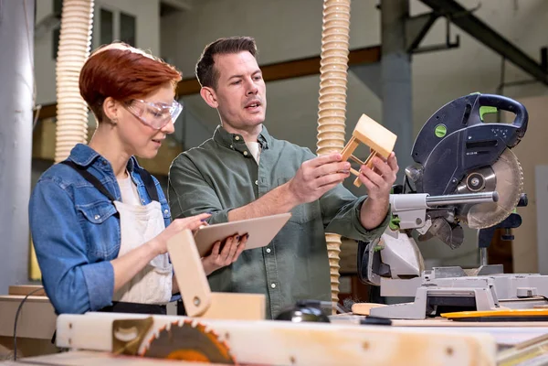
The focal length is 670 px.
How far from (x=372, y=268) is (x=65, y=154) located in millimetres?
2151

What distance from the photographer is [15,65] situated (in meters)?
4.29

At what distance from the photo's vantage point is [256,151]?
2691 mm

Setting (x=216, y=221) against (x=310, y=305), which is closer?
(x=310, y=305)

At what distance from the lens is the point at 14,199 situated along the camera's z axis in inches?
167

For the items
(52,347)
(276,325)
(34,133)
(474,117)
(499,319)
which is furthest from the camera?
(34,133)

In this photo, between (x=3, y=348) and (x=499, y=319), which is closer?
(x=499, y=319)

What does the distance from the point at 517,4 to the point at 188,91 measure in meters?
4.48

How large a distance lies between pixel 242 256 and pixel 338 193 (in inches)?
18.2

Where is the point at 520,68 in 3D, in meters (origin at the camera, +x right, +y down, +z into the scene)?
(3.22, -1.50, 8.81)

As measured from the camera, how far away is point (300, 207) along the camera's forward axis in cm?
260

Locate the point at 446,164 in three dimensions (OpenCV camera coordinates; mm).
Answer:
(700, -76, 2736)

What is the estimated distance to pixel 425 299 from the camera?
7.80 ft

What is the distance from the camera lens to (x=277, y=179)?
8.64 feet

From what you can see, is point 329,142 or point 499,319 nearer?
point 499,319

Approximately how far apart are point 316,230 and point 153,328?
124cm

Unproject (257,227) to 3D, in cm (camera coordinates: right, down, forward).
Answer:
(-5, 13, 193)

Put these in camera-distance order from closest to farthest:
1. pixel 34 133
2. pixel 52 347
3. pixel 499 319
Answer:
pixel 499 319 < pixel 52 347 < pixel 34 133

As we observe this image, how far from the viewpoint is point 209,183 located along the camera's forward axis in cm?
258

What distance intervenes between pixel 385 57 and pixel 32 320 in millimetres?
5729

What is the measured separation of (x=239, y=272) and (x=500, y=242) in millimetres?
4857

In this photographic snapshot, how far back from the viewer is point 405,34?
27.0ft

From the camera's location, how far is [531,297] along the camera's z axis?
8.69 ft
